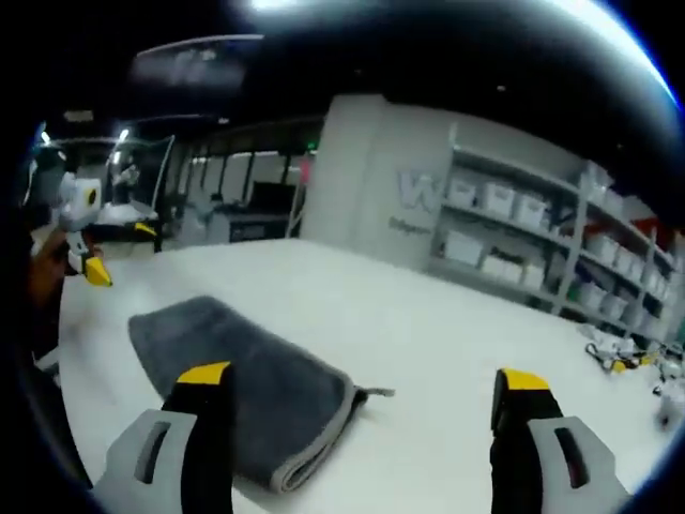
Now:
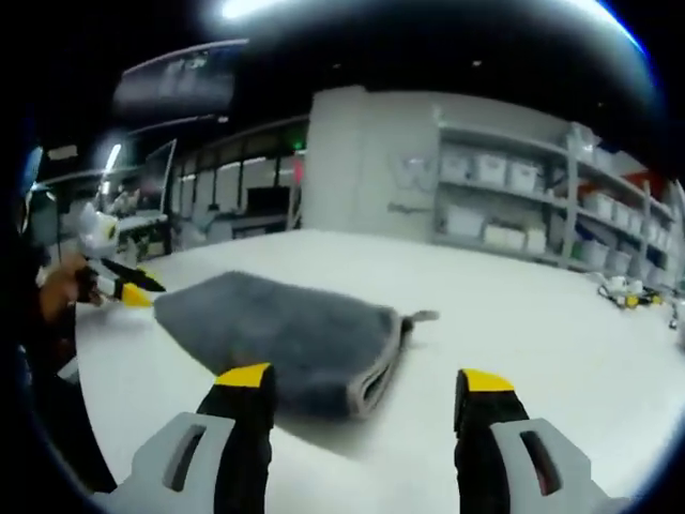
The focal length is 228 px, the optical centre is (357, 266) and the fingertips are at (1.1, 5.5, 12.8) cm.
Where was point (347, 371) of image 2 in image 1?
[280, 450]
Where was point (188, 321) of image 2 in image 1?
[154, 356]
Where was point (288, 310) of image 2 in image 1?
[247, 359]
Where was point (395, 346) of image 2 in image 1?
[341, 421]
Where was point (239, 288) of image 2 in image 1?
[207, 322]
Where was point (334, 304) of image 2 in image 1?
[291, 361]
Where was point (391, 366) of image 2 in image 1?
[330, 444]
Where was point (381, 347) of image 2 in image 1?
[324, 423]
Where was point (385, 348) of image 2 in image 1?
[329, 424]
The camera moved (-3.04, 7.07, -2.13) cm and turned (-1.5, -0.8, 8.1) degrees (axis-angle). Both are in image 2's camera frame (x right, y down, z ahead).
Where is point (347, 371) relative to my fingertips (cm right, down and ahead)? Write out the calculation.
Match in image 1: (280, 450)
Lens distortion: too large to triangulate
Depth by eye ≈ 15.3 cm
Right of the camera ≈ -0.7 cm
Down from the camera ≈ 7.7 cm
From the fingertips = (right, down, depth) - fingertips = (-0.7, 7.7, 15.3) - (1.1, 5.5, 12.8) = (-1.8, 2.2, 2.5) cm
If I closed now, would that point be between the fingertips? no
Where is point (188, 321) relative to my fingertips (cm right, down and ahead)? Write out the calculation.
Match in image 1: (154, 356)
Lens distortion: too large to triangulate
Depth by eye ≈ 20.3 cm
Right of the camera ≈ -19.4 cm
Down from the camera ≈ 6.4 cm
From the fingertips = (right, down, depth) - fingertips = (-19.4, 6.4, 20.3) - (1.1, 5.5, 12.8) = (-20.5, 0.9, 7.5) cm
If I closed now, would that point be between the fingertips? no
